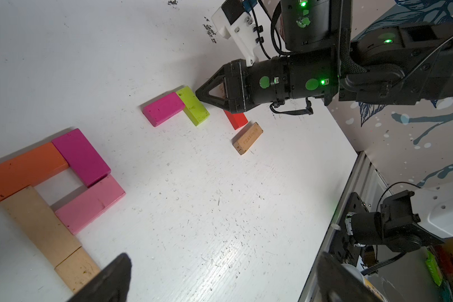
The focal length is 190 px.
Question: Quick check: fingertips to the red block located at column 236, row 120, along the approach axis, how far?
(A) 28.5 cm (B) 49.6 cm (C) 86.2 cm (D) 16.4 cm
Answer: A

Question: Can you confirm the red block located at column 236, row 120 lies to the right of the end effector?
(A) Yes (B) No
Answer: A

